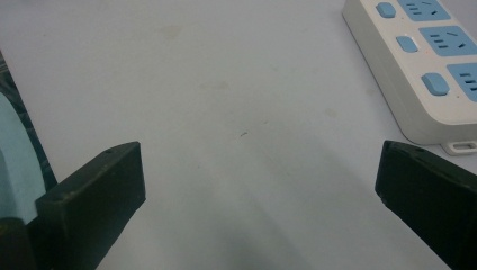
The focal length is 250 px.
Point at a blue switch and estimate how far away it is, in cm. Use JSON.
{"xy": [434, 81], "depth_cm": 16.5}
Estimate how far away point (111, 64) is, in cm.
21.7
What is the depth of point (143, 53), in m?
0.225
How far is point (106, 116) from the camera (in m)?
0.188
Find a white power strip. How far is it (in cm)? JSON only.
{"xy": [417, 47], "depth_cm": 18.5}
